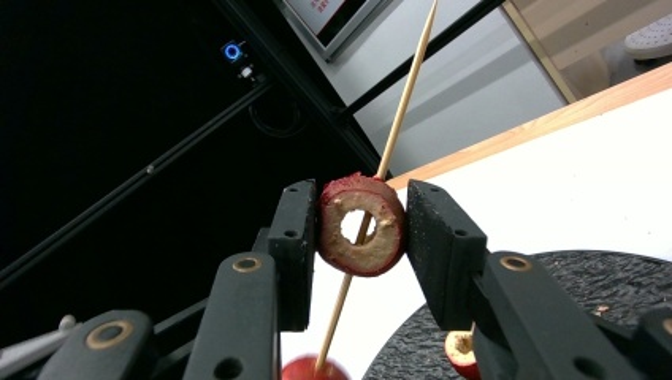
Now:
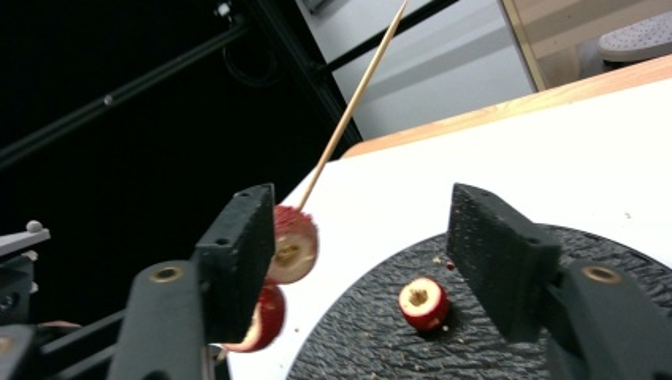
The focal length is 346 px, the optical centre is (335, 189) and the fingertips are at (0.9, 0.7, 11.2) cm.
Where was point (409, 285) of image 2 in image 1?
[454, 331]
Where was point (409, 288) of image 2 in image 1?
[454, 334]
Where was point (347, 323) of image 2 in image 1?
[394, 377]
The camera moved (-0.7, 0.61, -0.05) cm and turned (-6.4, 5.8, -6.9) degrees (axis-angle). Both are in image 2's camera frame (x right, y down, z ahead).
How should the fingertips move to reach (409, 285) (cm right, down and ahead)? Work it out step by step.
Same point in image 1: (454, 331)
Lens distortion: small
Without the rotation = (454, 331) rotated by (6.4, -5.8, 6.9) degrees = (398, 295)
Shift in x = 398 − 409 = -11 px
Pixels from centre = 398 − 335 = 63 px
Depth = (focal length × move right − pixels from centre × move ahead) / shift = (346 × (-0.7) − 63 × (-0.05)) / (-11) = (-242.2 − (-3.15)) / (-11) = -239.05 / (-11) = 21.7 cm
Right of the camera = (x − centre x) × depth / focal length = (409 − 335) × 21.7 / 346 = 4.6 cm
Down from the camera = (y − centre y) × depth / focal length = (285 − 189) × 21.7 / 346 = 6.0 cm
From the fingertips = (right, down, depth) − fingertips = (4.6, 6.0, 21.7) − (0.9, 0.7, 11.2) = (3.7, 5.3, 10.5) cm
Between the fingers? no
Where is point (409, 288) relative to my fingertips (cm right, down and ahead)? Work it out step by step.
Same point in image 1: (454, 334)
Lens distortion: small
Without the rotation = (454, 334) rotated by (6.4, -5.8, 6.9) degrees = (398, 298)
Shift in x = 398 − 409 = -11 px
Pixels from centre = 398 − 335 = 63 px
Depth = (focal length × move right − pixels from centre × move ahead) / shift = (346 × (-0.7) − 63 × (-0.05)) / (-11) = (-242.2 − (-3.15)) / (-11) = -239.05 / (-11) = 21.7 cm
Right of the camera = (x − centre x) × depth / focal length = (409 − 335) × 21.7 / 346 = 4.6 cm
Down from the camera = (y − centre y) × depth / focal length = (288 − 189) × 21.7 / 346 = 6.2 cm
From the fingertips = (right, down, depth) − fingertips = (4.6, 6.2, 21.7) − (0.9, 0.7, 11.2) = (3.7, 5.5, 10.5) cm
Between the fingers? no
